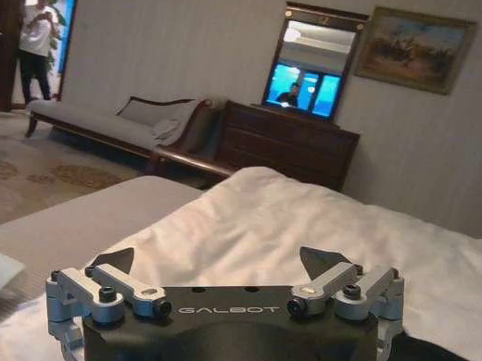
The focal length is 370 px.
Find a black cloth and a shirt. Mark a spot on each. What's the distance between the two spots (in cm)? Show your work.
Black cloth: at (32, 64), depth ~ 453.9 cm
Shirt: at (34, 41), depth ~ 440.8 cm
Gap across the image ~ 25.6 cm
Depth gap = 453.9 - 440.8 = 13.1 cm
Straight-line distance = sqrt(gap across the image**2 + depth gap**2) = sqrt(25.6**2 + 13.1**2) = 28.8 cm
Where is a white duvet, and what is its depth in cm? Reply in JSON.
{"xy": [240, 235], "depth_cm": 84.0}
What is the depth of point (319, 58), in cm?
340.5
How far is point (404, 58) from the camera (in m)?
3.214
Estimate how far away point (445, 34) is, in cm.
310.0
